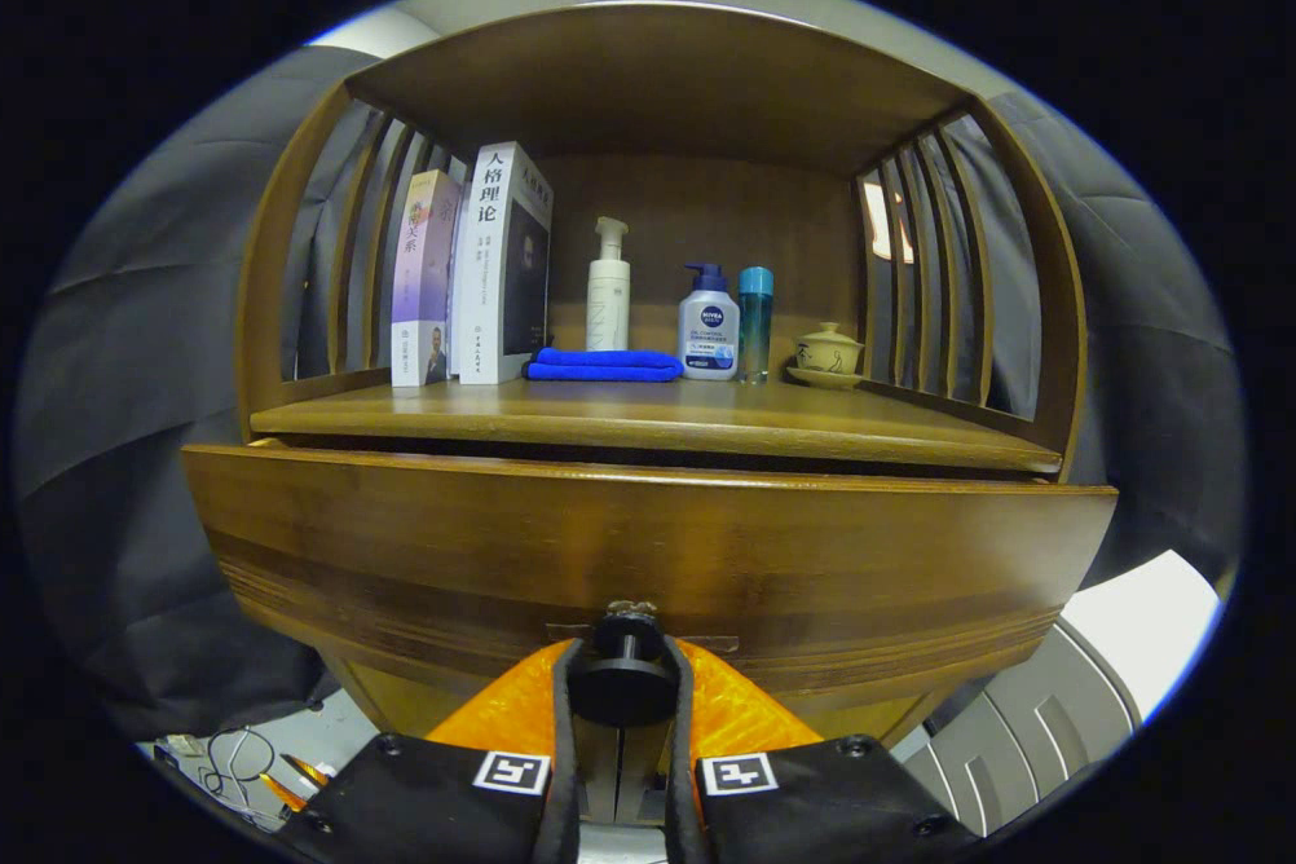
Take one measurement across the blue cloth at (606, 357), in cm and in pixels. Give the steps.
Actual size ~ 12.5 cm
Edges: (536, 356), (678, 360)
Apparent size = sqrt((678 - 536)**2 + (360 - 356)**2) = 142 px
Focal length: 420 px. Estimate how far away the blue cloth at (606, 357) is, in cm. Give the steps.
Distance = focal length * actual size / apparent size = 420 * 12.5 / 142 = 37.0 cm
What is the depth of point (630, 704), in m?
0.111
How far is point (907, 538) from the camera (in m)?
0.128
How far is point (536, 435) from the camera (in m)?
0.187
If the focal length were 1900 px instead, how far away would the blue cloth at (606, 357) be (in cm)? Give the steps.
Distance = focal length * actual size / apparent size = 1900 * 12.5 / 142 = 167.3 cm
